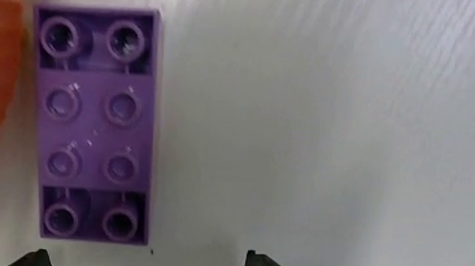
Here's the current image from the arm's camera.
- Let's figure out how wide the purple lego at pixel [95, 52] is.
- around 3.0 cm
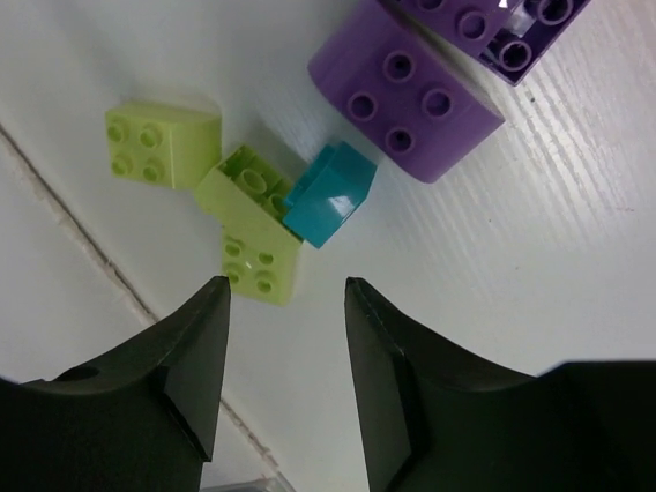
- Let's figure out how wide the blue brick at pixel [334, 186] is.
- around 2.5 cm
